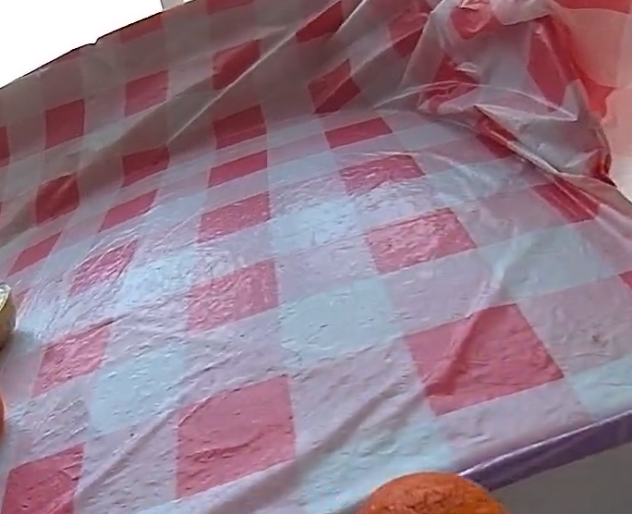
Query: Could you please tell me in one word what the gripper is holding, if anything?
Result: Nothing
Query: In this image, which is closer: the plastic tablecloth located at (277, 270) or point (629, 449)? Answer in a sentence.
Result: Between the plastic tablecloth located at (277, 270) and point (629, 449), the lens is nearest to point (629, 449).
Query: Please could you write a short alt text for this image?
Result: A creased red and white checked plastic cloth spread over a surface.
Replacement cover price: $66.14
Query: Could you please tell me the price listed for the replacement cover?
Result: $66.14
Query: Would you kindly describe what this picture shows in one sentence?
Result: A shiny, wrinkled red and white checked plastic cloth covers a surface and is bunched up at the upper right, with a rounded orange object partly visible at the bottom edge and parts of other objects at the left edge.
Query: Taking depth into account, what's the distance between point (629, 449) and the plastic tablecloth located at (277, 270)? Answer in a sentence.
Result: Point (629, 449) and the plastic tablecloth located at (277, 270) are 223 mm apart.
